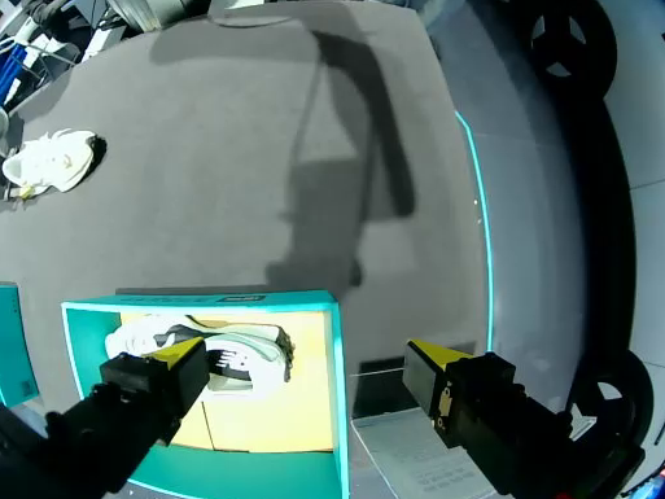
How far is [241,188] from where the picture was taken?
397 mm

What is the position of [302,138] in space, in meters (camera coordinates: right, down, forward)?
(-0.046, -0.177, 0.410)

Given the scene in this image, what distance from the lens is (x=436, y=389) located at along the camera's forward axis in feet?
0.259

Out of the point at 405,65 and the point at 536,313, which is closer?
the point at 405,65

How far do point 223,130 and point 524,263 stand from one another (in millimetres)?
1593

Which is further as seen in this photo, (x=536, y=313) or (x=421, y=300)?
(x=536, y=313)

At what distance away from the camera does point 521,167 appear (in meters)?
1.341

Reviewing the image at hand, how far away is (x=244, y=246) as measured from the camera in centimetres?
39.3

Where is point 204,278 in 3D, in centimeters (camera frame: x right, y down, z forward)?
(-19.4, 4.4, 38.4)

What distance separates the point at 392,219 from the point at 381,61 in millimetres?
315

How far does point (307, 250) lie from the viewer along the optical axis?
0.402 meters

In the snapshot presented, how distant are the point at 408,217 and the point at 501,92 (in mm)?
1731

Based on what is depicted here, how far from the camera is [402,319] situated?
1.353 ft

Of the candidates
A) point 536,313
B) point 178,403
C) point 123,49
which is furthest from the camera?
point 536,313

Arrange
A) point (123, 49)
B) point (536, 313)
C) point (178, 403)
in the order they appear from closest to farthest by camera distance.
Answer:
1. point (178, 403)
2. point (123, 49)
3. point (536, 313)

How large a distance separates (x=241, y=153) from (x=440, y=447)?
48.5 cm

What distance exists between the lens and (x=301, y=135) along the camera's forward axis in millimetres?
410

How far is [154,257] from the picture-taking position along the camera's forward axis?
37.7 centimetres

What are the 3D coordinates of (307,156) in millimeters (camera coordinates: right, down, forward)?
(-38, -145, 410)

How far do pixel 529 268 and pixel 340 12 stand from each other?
61.37 inches

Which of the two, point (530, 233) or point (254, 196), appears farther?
point (530, 233)

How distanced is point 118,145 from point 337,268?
18.54 inches

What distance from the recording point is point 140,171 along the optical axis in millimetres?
380
